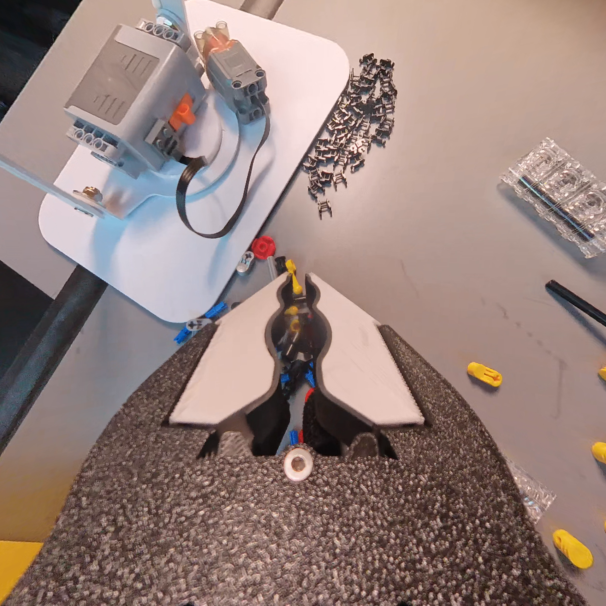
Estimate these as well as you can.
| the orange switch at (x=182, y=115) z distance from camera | 0.160 metres |
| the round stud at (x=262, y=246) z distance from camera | 0.170 metres |
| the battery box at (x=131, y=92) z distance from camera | 0.147 metres |
